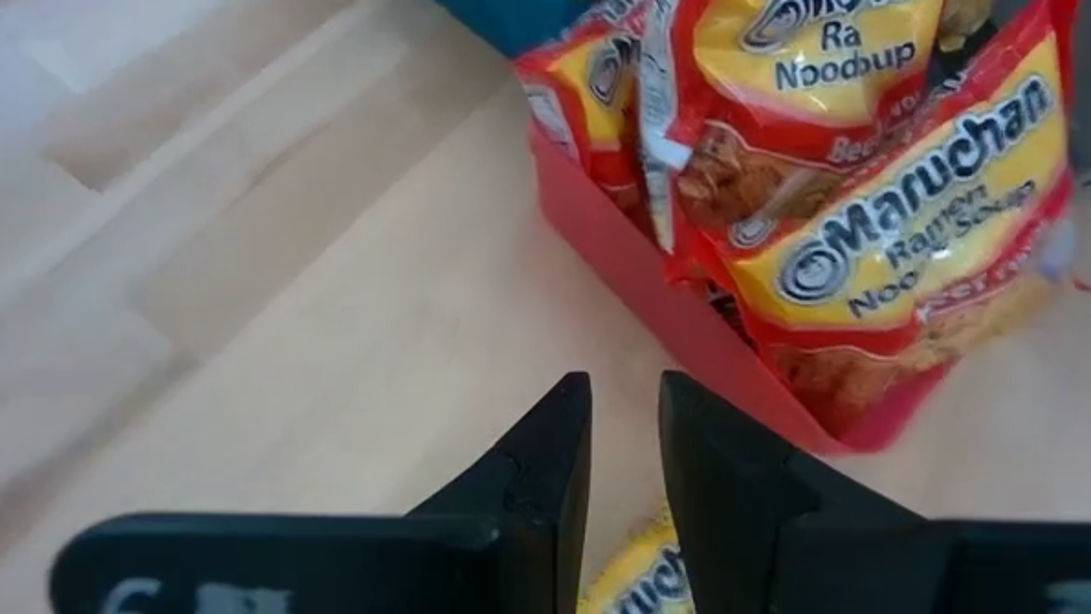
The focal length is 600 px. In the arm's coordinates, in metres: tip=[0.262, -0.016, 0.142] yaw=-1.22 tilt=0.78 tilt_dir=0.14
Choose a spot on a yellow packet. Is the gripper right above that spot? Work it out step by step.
Yellow packet: pixel (629, 574)
Spot straight below the gripper: (519, 481)
Error right in the picture ~ 0.036 m
Error up in the picture ~ -0.035 m
Picture right, in the arm's axes = (cos(yaw), sin(yaw)) = (cos(-1.22), sin(-1.22)) = (0.344, -0.939)
Picture up, in the arm's axes = (-sin(yaw), cos(yaw)) = (0.939, 0.344)
Move = error right * picture right + error up * picture up = 0.036 * (0.344, -0.939) + (-0.035) * (0.939, 0.344) = (-0.020, -0.046) m
Target = tip + move = (0.262, -0.016) + (-0.020, -0.046) = (0.242, -0.062) m
Length of the move = sqrt((-0.020)**2 + (-0.046)**2) = 0.050 m
Lined up (within 0.02 m)? 0.050 >= 0.02, so no
